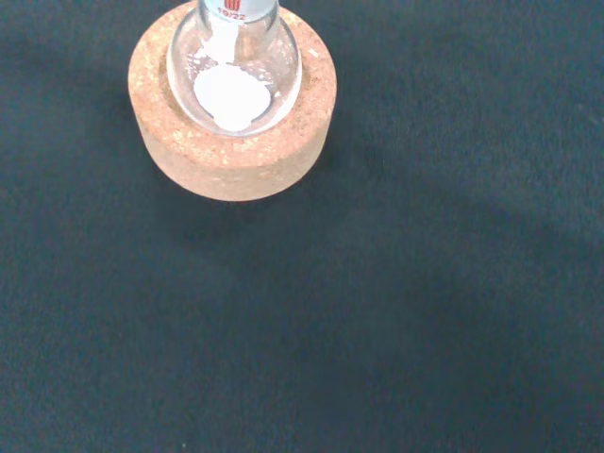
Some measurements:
(1) What is the depth value of pixel 501,299?
Solution: 23.1 centimetres
(2) How far does pixel 292,209 lie from the point of view of this shot?
Solution: 23.6 centimetres
(3) Tell me the distance from the viewpoint to pixel 455,320.
Solution: 22.6 centimetres
(4) What's the spatial distance between pixel 501,299 and pixel 57,86?
Solution: 20.4 centimetres
(5) Estimate depth: pixel 57,86.
Solution: 24.6 centimetres
(6) Can you tell me which is farther away, pixel 205,411 or pixel 446,135?
Solution: Pixel 446,135
